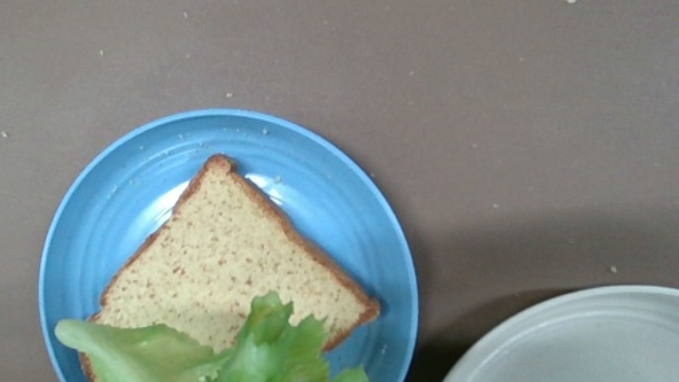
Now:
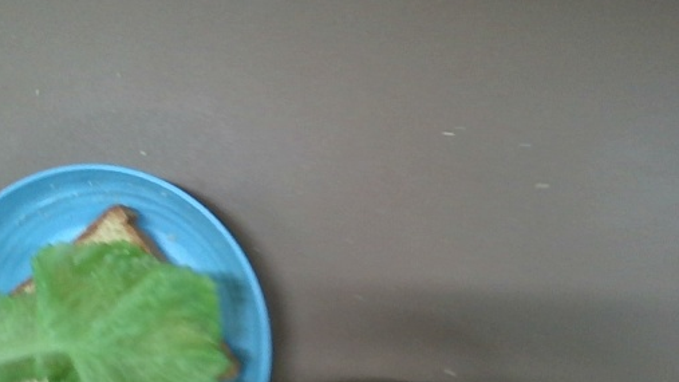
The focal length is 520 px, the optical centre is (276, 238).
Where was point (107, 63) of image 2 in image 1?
[171, 4]
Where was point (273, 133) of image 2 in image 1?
[370, 42]
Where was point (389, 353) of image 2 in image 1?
[542, 261]
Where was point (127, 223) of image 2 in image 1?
[231, 171]
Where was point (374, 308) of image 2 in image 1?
[518, 216]
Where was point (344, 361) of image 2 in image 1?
[493, 279]
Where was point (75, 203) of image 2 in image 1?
[168, 162]
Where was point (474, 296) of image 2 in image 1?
[633, 181]
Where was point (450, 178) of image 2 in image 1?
[585, 51]
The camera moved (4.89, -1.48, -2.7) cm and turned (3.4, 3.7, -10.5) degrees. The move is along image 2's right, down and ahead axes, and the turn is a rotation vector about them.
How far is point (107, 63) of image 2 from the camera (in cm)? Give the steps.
Same point in image 1: (171, 4)
Lens distortion: small
Without the rotation = (171, 4) rotated by (-3.4, -3.7, 10.5) degrees = (180, 20)
Disparity in x = 180 - 107 = 73 px
Pixels from centre = 180 - 276 = -96 px
Depth = (focal length * move right - pixels from centre * move ahead) / disparity = (520 * 4.89 - (-96) * (-2.7)) / 73 = (2542.8 - 259.2) / 73 = 2283.6 / 73 = 31.3 cm
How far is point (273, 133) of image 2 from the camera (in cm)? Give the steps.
Same point in image 1: (370, 42)
Lens distortion: small
Without the rotation = (370, 42) rotated by (-3.4, -3.7, 10.5) degrees = (365, 95)
Disparity in x = 365 - 273 = 92 px
Pixels from centre = 365 - 276 = 89 px
Depth = (focal length * move right - pixels from centre * move ahead) / disparity = (520 * 4.89 - 89 * (-2.7)) / 92 = (2542.8 - (-240.3)) / 92 = 2783.1 / 92 = 30.3 cm
